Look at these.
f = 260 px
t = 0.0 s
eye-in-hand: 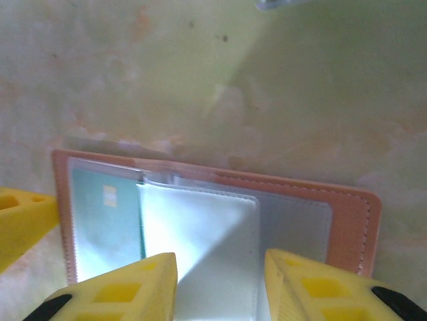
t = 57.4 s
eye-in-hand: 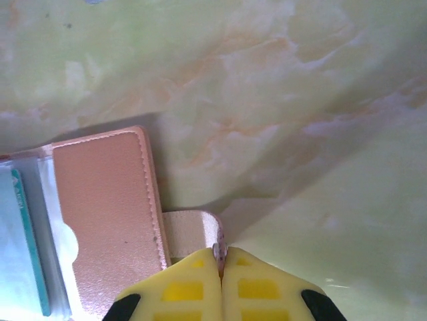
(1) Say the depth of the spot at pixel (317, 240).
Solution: 0.102 m.
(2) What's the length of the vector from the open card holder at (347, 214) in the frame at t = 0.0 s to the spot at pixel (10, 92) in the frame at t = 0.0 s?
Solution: 0.212 m.
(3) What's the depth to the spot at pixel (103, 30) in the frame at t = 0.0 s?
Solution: 0.128 m.
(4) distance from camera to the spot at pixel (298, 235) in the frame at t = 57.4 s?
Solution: 0.104 m.
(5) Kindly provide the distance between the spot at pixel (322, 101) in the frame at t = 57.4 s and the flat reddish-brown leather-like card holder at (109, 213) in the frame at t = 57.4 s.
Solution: 0.107 m.
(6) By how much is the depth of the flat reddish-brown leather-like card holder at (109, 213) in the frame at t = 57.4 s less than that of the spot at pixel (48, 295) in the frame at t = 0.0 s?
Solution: 0.066 m.
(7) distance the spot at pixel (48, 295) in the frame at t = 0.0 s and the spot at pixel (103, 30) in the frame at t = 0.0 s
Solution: 0.189 m.
